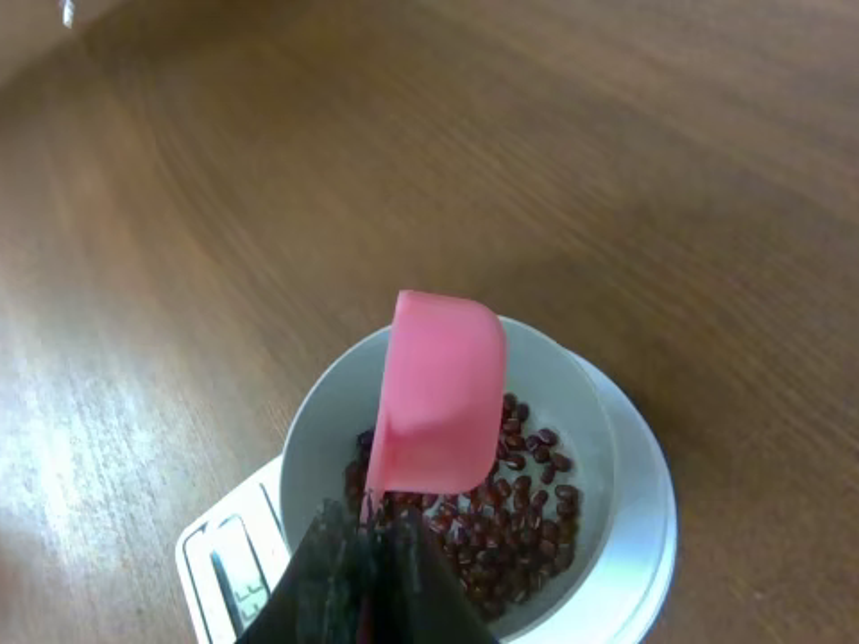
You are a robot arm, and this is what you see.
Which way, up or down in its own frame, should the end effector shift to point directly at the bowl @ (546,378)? down
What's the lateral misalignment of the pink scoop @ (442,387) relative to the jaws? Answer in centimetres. 1.2 to the right
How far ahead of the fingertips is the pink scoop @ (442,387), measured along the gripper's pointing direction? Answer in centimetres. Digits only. 2.0
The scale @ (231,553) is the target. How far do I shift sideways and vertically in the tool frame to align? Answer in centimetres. 7.3 to the left and 15.0 down
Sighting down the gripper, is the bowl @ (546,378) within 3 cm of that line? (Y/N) N.
